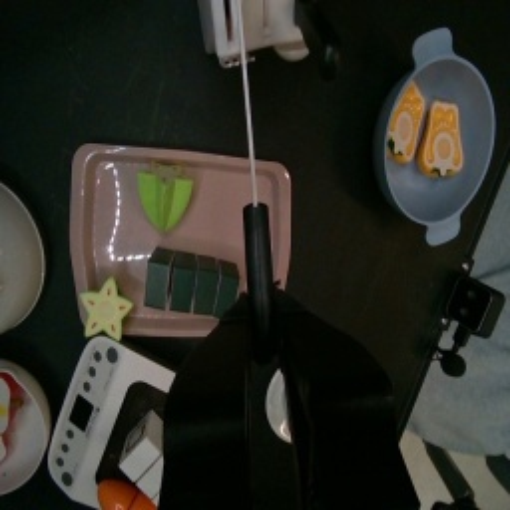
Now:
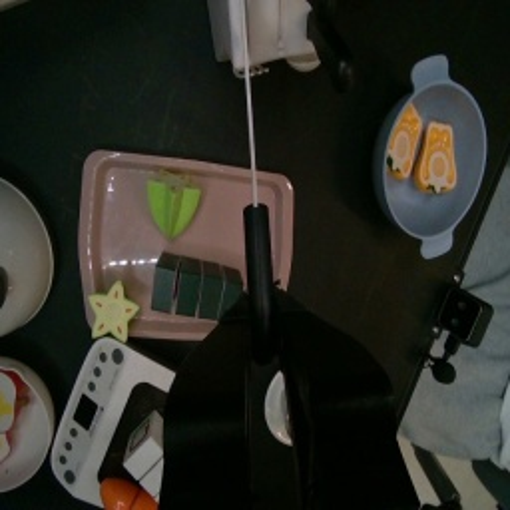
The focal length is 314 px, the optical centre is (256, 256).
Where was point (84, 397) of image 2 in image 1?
[80, 397]
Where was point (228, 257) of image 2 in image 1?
[224, 251]
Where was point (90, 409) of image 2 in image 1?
[86, 410]
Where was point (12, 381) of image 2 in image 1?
[6, 383]
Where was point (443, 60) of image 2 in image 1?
[446, 34]
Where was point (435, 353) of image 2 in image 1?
[443, 345]
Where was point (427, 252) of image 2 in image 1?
[433, 238]
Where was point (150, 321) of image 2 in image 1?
[144, 319]
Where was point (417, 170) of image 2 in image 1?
[421, 152]
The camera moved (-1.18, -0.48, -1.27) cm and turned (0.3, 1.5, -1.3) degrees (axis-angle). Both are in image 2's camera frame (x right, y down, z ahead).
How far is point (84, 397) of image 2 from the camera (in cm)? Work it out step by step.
Match in image 1: (80, 397)
Lens distortion: small, but non-square pixels can throw off triangulation
Depth ≈ 34.0 cm
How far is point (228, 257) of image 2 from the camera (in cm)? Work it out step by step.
Match in image 1: (224, 251)
Lens distortion: small
Without the rotation = (224, 251) rotated by (-0.3, -1.5, 1.3) degrees = (216, 252)
Shift in x = 216 - 228 = -12 px
Pixels from centre = 216 - 256 = -40 px
Depth = (focal length * move right - pixels from centre * move ahead) / shift = (314 * (-1.18) - (-40) * (-1.27)) / (-12) = (-370.52 - 50.8) / (-12) = -421.32 / (-12) = 35.1 cm
